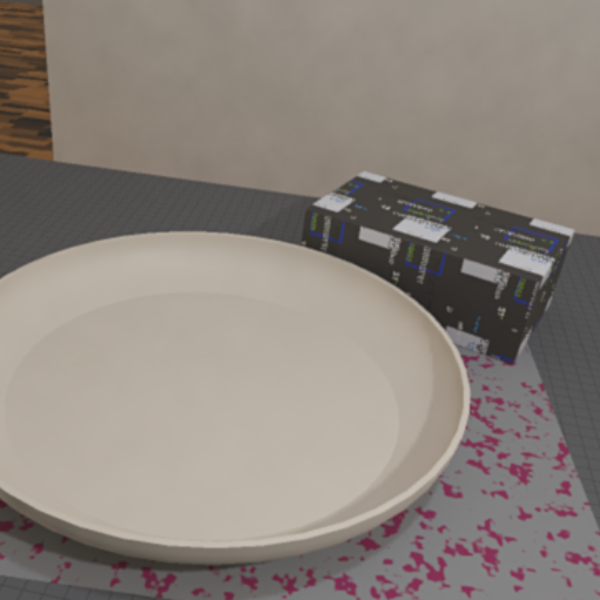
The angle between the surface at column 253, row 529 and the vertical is 89 degrees.
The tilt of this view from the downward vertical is 60 degrees.
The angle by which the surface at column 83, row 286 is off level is 36 degrees.
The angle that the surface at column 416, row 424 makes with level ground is 28 degrees.
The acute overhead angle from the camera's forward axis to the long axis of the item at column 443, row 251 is 65 degrees.
